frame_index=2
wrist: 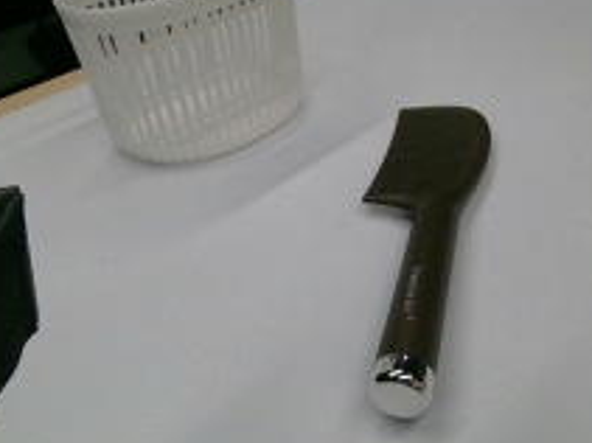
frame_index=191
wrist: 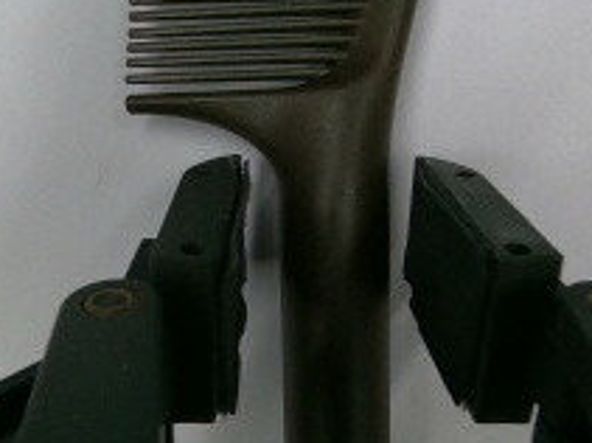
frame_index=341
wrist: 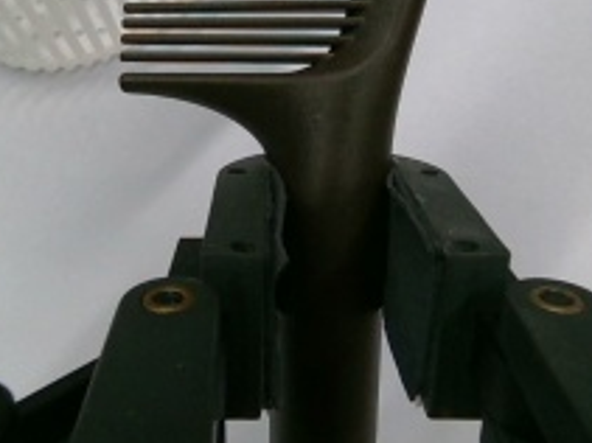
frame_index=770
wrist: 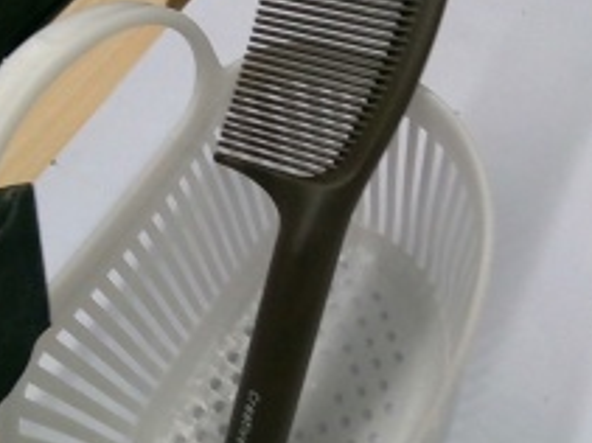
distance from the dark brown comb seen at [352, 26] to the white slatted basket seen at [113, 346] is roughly 117 millimetres
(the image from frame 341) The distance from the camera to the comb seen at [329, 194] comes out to 97 millimetres.
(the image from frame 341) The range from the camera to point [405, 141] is 210 millimetres.
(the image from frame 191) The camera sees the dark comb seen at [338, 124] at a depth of 93 millimetres.
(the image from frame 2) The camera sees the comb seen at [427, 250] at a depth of 232 millimetres.
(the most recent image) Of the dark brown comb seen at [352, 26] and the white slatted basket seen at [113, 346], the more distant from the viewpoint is the white slatted basket.
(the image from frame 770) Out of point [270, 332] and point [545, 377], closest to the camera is point [270, 332].
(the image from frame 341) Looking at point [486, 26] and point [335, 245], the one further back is point [486, 26].
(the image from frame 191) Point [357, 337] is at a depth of 97 millimetres.
